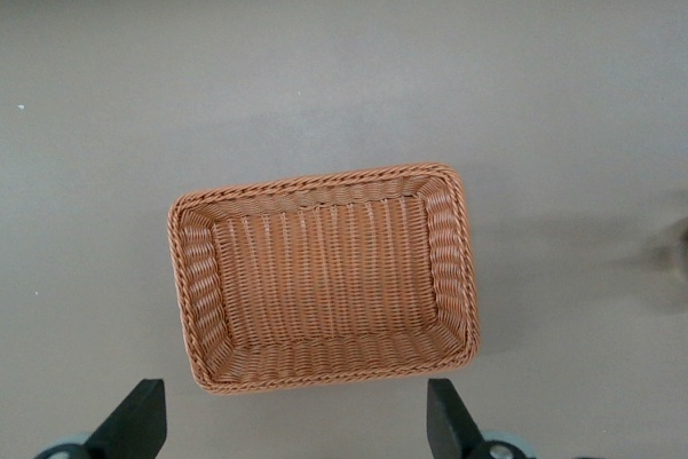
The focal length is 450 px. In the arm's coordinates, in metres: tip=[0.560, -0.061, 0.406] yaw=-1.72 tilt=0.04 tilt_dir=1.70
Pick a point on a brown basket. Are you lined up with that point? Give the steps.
Brown basket: pixel (330, 278)
Going straight down, the gripper lands at: (328, 238)
Error right in the image ≈ 0.002 m
Error up in the image ≈ -0.051 m
Image right, in the arm's axes = (cos(yaw), sin(yaw)) = (cos(-1.72), sin(-1.72)) = (-0.149, -0.989)
Image up, in the arm's axes = (-sin(yaw), cos(yaw)) = (0.989, -0.149)
Move = error right × image right + error up × image up = 0.002 × (-0.149, -0.989) + (-0.051) × (0.989, -0.149) = (-0.051, 0.006) m
Target = tip + move = (0.560, -0.061) + (-0.051, 0.006) = (0.509, -0.055) m
Distance to move = √((-0.051)² + 0.006²) = 0.051 m
Lined up (within 0.02 m)? 0.051 ≥ 0.02, so no
